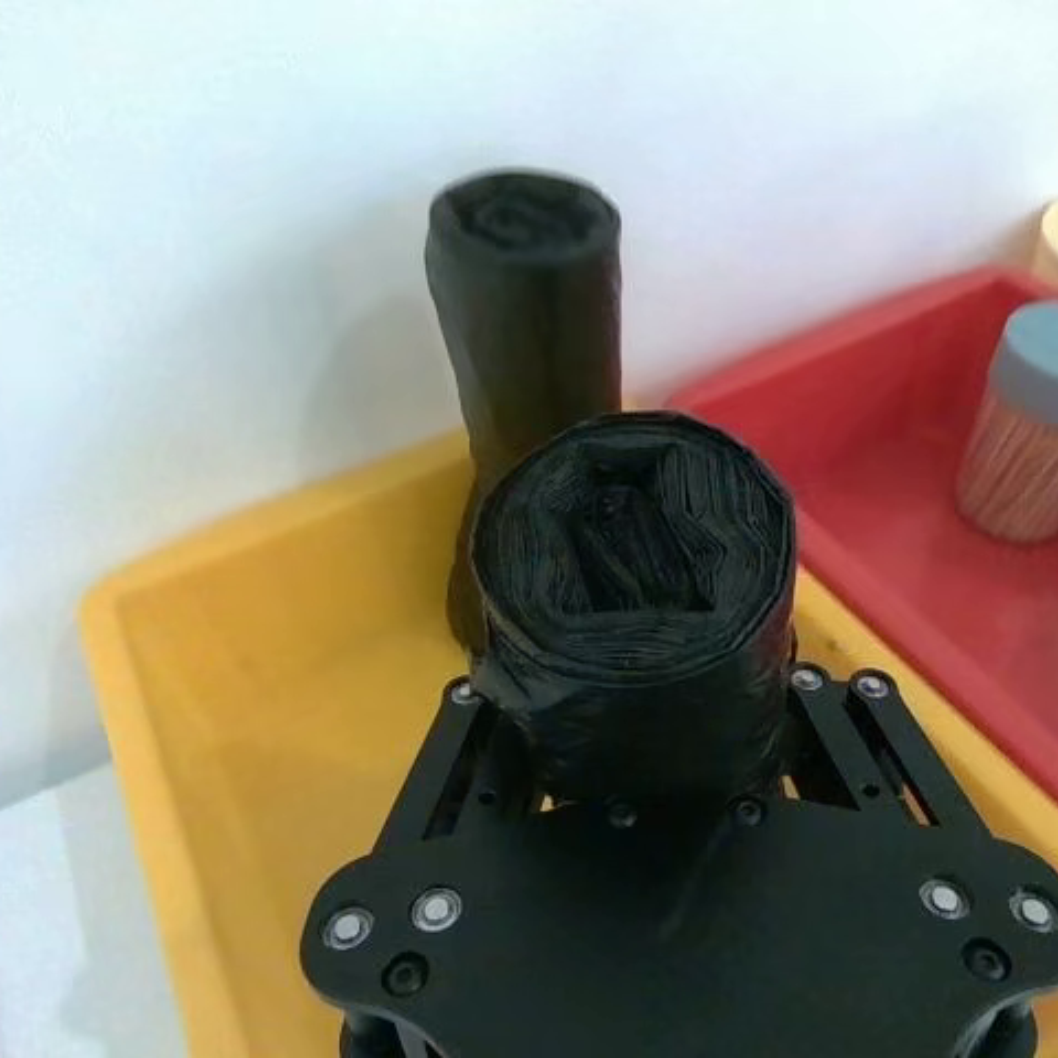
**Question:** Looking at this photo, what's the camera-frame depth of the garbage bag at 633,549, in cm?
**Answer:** ~11.8 cm

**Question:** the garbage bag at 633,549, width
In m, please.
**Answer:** ~0.039 m

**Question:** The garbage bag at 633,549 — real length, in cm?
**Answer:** ~5.5 cm

